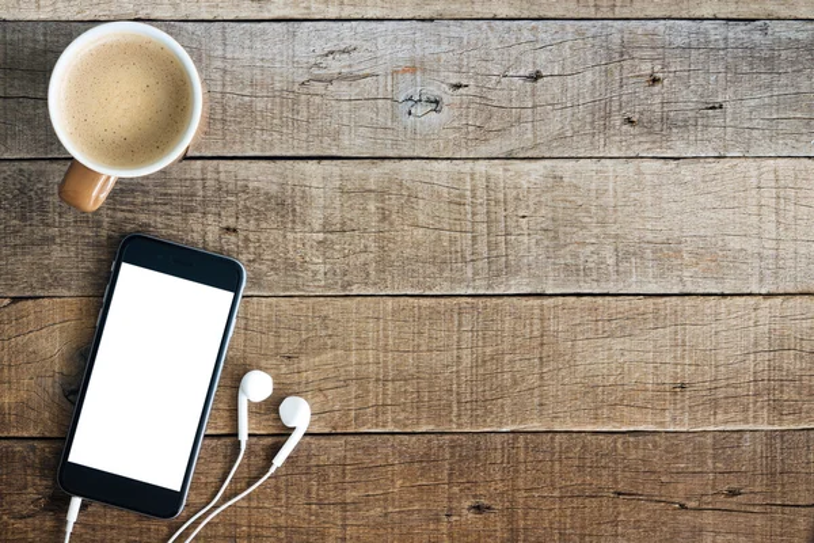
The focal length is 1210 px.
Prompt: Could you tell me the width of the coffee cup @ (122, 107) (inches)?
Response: My estimate is 3.0 in.

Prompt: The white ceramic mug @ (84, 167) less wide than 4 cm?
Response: No

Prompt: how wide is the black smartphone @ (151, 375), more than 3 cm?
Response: Yes

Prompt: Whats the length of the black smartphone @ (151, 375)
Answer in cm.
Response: It comes to about 14.0 cm.

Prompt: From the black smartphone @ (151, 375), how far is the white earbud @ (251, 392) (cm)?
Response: Roughly 5.3 cm in a straight line.

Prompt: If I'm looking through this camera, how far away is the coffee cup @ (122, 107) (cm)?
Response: 59.0 cm.

